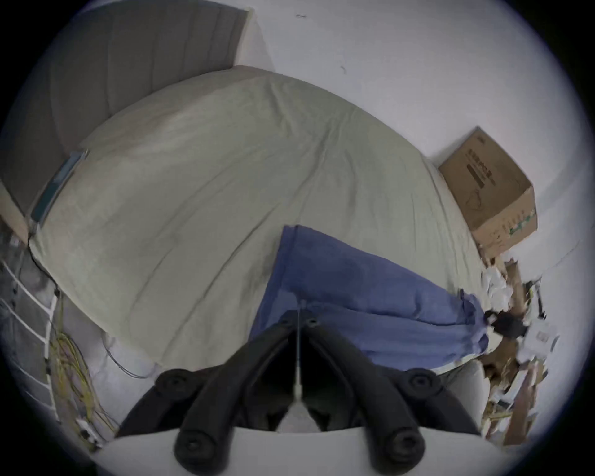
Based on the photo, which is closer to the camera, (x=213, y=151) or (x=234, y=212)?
(x=234, y=212)

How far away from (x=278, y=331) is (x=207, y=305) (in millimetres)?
94

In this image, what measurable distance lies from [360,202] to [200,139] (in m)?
0.299

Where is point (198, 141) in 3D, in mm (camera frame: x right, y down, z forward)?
(-164, -161, 233)

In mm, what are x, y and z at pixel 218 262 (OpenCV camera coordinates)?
(-79, 24, 163)

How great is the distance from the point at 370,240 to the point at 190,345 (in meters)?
0.270

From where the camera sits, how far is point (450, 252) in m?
0.388

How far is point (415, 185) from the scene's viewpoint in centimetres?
48.3

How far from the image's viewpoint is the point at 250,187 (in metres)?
0.223

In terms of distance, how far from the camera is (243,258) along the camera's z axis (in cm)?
17.5

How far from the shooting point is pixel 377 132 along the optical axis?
61.5 centimetres

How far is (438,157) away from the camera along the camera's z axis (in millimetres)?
910

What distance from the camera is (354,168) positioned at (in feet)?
1.153

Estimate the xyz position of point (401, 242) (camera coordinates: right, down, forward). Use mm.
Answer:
(194, 6, 296)

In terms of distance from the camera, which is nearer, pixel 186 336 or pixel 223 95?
pixel 186 336

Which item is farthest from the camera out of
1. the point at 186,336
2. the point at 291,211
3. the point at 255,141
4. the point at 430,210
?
the point at 430,210

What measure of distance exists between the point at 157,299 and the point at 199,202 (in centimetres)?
11.8

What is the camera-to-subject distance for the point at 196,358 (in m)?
0.113

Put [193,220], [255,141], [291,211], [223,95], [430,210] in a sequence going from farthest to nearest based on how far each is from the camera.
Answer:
[430,210] > [223,95] > [255,141] > [291,211] > [193,220]

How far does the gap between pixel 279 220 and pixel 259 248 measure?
4.7 centimetres

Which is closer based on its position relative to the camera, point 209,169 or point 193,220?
point 193,220

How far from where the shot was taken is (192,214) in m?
0.175

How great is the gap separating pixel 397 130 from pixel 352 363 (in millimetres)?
1240
